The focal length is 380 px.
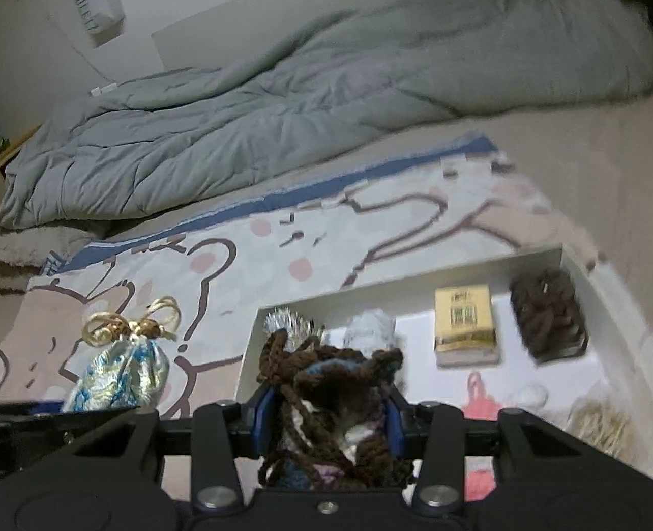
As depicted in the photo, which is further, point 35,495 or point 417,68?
point 417,68

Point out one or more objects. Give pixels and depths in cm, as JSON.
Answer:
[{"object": "bear-print blanket", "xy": [221, 266], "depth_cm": 53.4}, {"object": "yellow box", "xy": [465, 321], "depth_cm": 31.2}, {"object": "brown knitted pouch", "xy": [332, 398], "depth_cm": 11.6}, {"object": "grey duvet", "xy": [323, 109], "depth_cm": 74.2}, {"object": "white tray", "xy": [582, 272], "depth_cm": 28.2}]

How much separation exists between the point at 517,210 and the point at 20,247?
100.8 cm

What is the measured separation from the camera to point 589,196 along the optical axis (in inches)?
17.45

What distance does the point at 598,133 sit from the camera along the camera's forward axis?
56.2 centimetres

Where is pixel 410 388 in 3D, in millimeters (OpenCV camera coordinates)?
(72, 104, 307)

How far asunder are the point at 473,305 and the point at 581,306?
10.5 cm

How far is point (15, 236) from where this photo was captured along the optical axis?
2.289 feet

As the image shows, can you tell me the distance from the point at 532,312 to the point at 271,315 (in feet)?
0.808

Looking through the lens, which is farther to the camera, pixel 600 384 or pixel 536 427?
pixel 600 384

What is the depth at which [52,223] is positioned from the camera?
740 mm

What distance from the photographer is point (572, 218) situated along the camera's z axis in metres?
0.422

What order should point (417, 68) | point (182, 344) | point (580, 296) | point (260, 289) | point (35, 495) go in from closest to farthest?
point (35, 495)
point (580, 296)
point (182, 344)
point (260, 289)
point (417, 68)

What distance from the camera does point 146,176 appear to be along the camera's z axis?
2.508 feet

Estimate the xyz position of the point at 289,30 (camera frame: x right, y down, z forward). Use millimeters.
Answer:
(-110, -699, 970)

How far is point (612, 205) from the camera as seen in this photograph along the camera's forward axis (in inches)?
16.44

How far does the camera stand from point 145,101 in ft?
2.997

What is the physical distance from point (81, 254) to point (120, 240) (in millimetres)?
94
